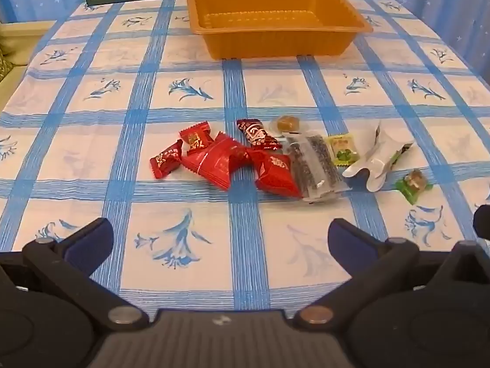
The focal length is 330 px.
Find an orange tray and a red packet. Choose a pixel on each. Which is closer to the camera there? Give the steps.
Orange tray: at (243, 17), depth ~ 57.4 cm
Red packet: at (165, 162), depth ~ 31.6 cm
Comparison: 31.6 < 57.4
Answer: red packet
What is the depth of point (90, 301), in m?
0.062
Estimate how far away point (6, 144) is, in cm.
34.8
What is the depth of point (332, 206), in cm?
29.2
